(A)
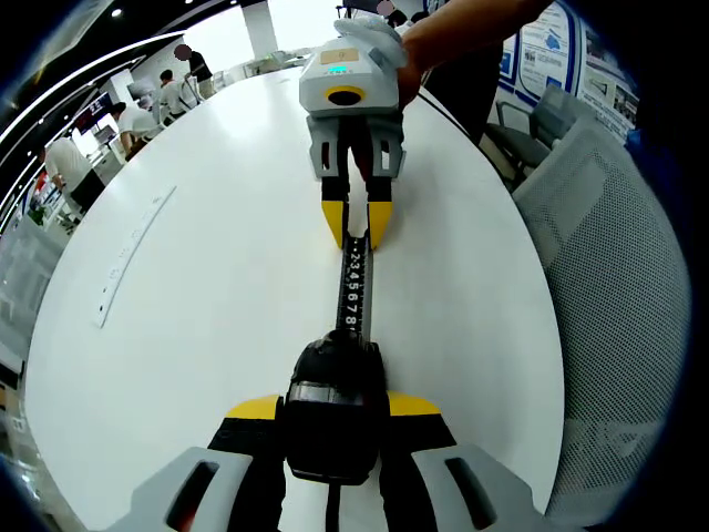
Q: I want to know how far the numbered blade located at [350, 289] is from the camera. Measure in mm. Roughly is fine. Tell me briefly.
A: Maybe 203 millimeters.
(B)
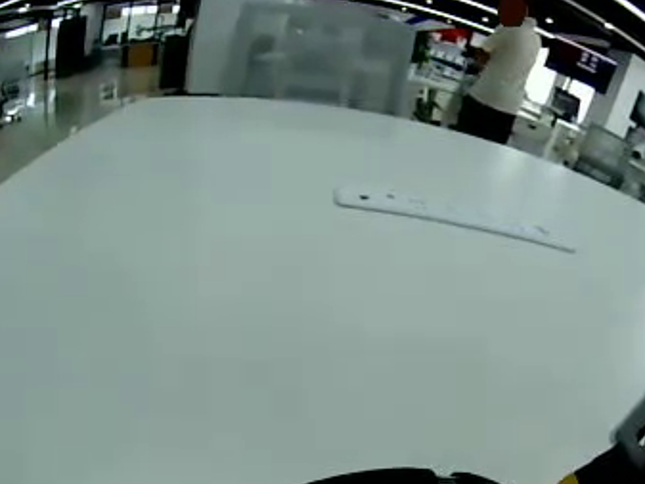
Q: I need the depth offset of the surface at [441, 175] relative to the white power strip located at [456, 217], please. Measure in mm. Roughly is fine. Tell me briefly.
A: By about 129 millimeters.
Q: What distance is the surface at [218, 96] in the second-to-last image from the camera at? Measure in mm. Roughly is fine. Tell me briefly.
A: Looks like 909 millimeters.
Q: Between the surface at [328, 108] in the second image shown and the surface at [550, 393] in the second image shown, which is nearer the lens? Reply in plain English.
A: Looks like the surface at [550, 393] in the second image shown.
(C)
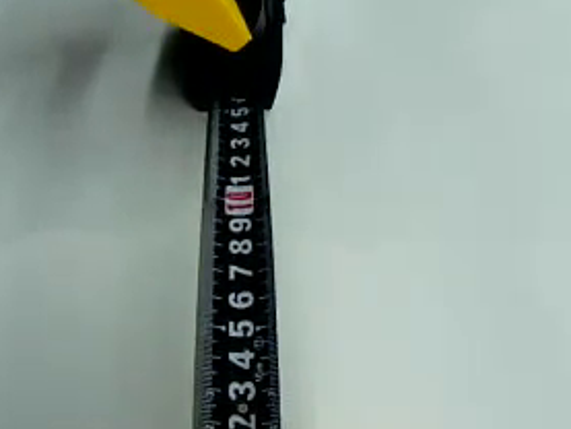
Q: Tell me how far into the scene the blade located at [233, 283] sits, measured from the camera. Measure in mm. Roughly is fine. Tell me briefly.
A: It's roughly 142 millimeters from the lens.
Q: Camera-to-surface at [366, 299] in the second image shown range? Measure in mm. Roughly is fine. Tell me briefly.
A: Looks like 272 millimeters.
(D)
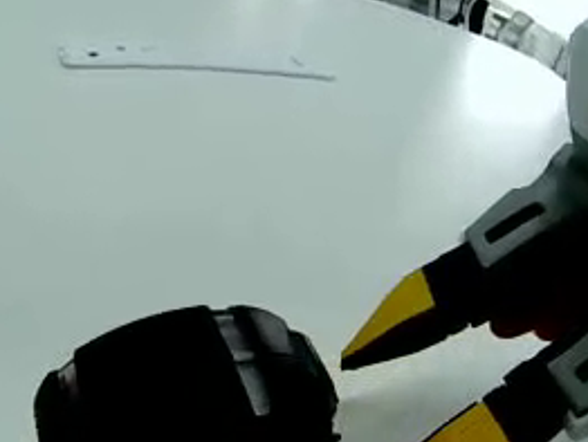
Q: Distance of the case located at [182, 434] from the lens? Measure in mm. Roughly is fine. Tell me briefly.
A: Maybe 100 millimeters.
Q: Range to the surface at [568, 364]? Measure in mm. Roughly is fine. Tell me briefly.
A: The camera is 136 millimeters from the surface at [568, 364].
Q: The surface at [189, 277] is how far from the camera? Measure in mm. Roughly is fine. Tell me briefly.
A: Around 233 millimeters.
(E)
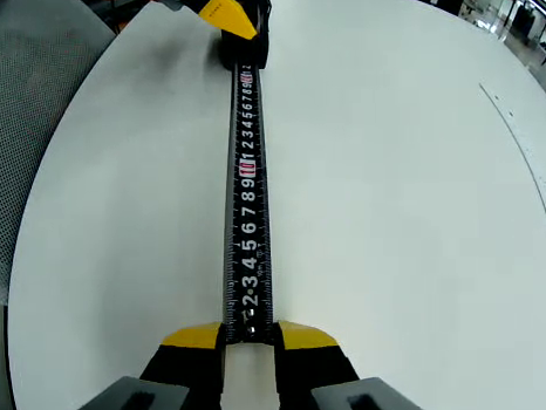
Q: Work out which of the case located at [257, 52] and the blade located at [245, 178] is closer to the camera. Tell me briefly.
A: Should be the blade.
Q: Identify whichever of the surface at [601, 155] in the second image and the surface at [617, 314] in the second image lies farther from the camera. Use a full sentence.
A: The surface at [601, 155] in the second image is the farther one.
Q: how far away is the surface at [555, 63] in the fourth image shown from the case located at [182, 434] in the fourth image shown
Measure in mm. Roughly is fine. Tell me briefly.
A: Straight line: 5573 millimeters.
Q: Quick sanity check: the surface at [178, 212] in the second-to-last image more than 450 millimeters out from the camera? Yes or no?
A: No.
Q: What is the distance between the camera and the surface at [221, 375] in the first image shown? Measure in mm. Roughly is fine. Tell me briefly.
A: Approximately 177 millimeters.
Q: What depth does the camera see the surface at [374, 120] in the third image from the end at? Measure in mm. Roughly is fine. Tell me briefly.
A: Estimated at 209 millimeters.
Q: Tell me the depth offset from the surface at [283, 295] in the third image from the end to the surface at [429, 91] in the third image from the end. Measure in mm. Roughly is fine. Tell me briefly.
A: by 70 millimeters
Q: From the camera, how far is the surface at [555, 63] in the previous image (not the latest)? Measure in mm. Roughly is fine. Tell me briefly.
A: 4485 millimeters or so.
